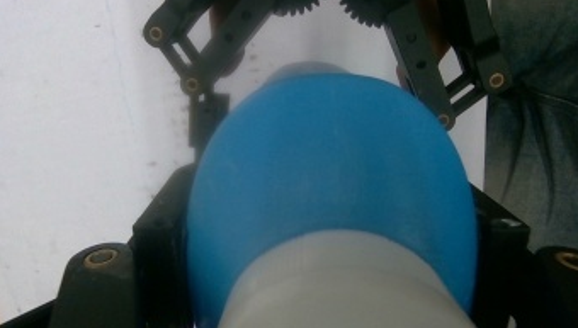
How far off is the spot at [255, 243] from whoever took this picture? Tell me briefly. Relative to the camera, the spot at [255, 243] sits at a depth of 6.9 centimeters.
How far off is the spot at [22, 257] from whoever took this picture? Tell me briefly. Relative to the camera, the spot at [22, 257] sits at a depth of 36.6 centimeters.
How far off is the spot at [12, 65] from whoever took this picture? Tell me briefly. Relative to the camera, the spot at [12, 65] sits at a depth of 31.4 centimeters.
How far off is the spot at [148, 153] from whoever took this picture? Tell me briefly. Relative to the camera, the spot at [148, 153] sits at a depth of 32.7 centimeters.
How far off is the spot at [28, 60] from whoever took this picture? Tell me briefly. Relative to the camera, the spot at [28, 60] sits at a depth of 31.2 centimeters.
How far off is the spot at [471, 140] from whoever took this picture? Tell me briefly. Relative to the camera, the spot at [471, 140] sits at a depth of 30.7 centimeters.
